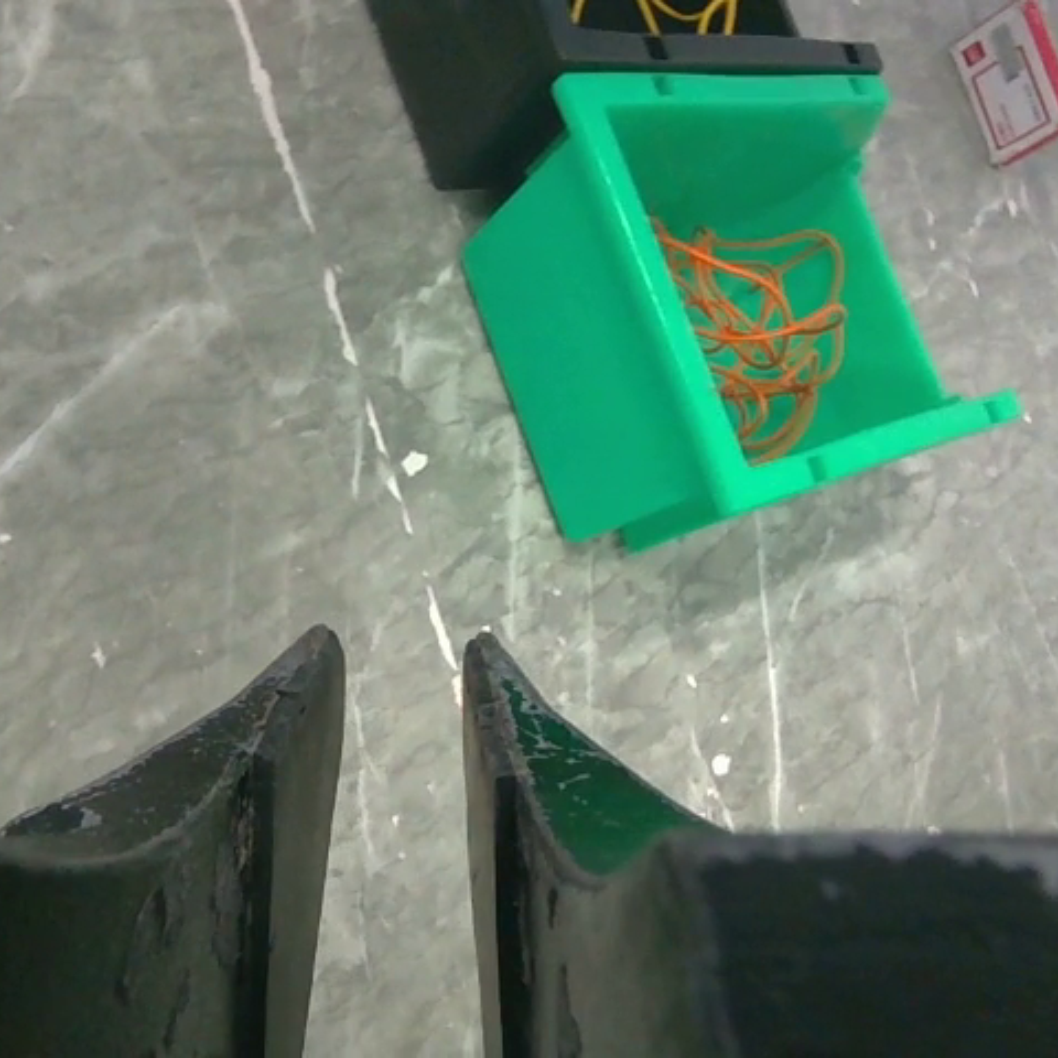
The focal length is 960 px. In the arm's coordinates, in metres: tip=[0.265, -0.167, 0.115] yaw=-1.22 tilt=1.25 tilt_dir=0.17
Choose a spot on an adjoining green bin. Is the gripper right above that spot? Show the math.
Adjoining green bin: at (693, 148)
Where the gripper would land: (218, 718)
Offset right in the image ≈ 0.113 m
Offset up in the image ≈ 0.172 m
Image right, in the arm's axes = (cos(yaw), sin(yaw)) = (cos(-1.22), sin(-1.22)) = (0.344, -0.939)
Image up, in the arm's axes = (-sin(yaw), cos(yaw)) = (0.939, 0.344)
Move = offset right × image right + offset up × image up = 0.113 × (0.344, -0.939) + 0.172 × (0.939, 0.344) = (0.200, -0.047) m
Goal = tip + move = (0.265, -0.167) + (0.200, -0.047) = (0.465, -0.214) m
Distance to move = √(0.200² + (-0.047)²) = 0.205 m
Lined up (within 0.02 m)? 0.205 ≥ 0.02, so no
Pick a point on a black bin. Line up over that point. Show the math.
Black bin: at (479, 54)
Where the gripper would land: (218, 718)
Offset right in the image ≈ 0.044 m
Offset up in the image ≈ 0.183 m
Image right, in the arm's axes = (cos(yaw), sin(yaw)) = (cos(-1.22), sin(-1.22)) = (0.344, -0.939)
Image up, in the arm's axes = (-sin(yaw), cos(yaw)) = (0.939, 0.344)
Move = offset right × image right + offset up × image up = 0.044 × (0.344, -0.939) + 0.183 × (0.939, 0.344) = (0.187, 0.022) m
Goal = tip + move = (0.265, -0.167) + (0.187, 0.022) = (0.452, -0.145) m
Distance to move = √(0.187² + 0.022²) = 0.188 m
Already lined up (within 0.02 m)? 0.188 ≥ 0.02, so no
